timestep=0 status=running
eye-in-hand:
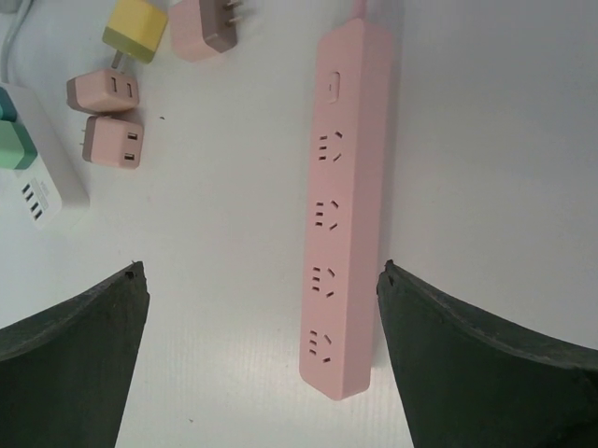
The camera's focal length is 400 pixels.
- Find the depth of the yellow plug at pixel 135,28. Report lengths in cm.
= 31.7
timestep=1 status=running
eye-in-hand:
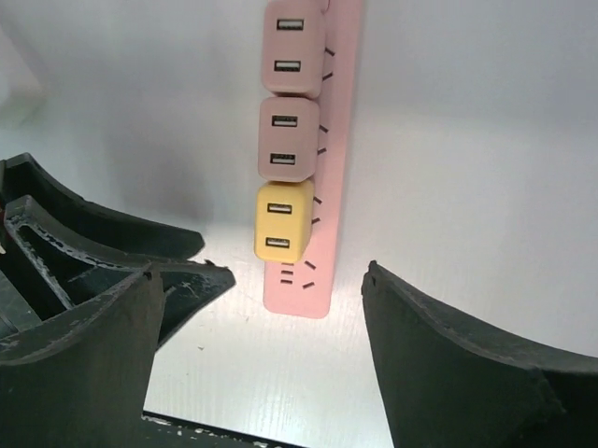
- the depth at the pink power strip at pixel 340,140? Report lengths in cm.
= 23.7
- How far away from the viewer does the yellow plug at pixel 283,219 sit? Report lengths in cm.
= 20.4
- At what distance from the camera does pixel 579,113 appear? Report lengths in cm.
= 24.4
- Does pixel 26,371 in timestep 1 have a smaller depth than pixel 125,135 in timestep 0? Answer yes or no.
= Yes.
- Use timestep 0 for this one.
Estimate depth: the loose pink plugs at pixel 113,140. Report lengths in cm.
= 32.9
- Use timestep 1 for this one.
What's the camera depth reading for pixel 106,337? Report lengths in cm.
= 9.1
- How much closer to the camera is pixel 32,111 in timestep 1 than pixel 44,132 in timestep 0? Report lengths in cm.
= 10.1
